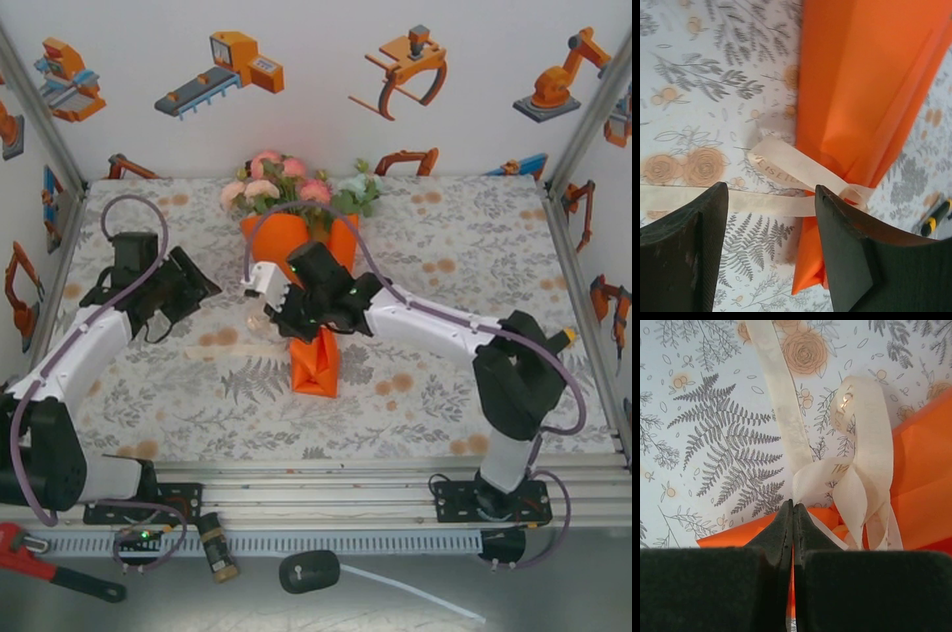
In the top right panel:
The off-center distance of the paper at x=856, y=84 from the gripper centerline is 8 cm to the right.
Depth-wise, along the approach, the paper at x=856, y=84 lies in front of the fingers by 13 cm.
